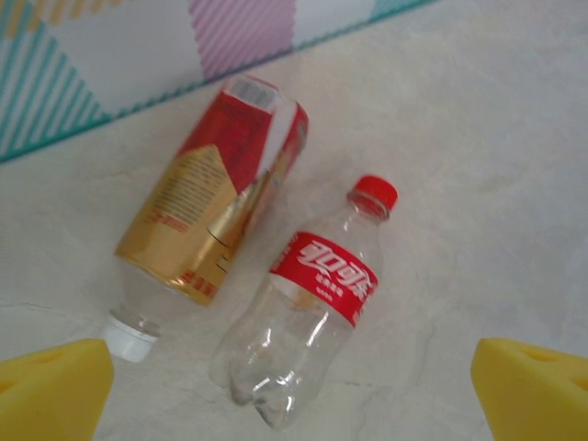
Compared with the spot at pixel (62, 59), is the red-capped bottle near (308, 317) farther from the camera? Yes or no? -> no
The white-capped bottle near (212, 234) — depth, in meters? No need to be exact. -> 0.20 meters
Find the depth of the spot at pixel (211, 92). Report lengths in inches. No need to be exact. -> 12 inches
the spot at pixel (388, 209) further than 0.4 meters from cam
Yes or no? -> no
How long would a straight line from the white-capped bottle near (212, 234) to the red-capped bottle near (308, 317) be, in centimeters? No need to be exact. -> 7 centimeters
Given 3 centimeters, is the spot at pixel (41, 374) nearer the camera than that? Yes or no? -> no
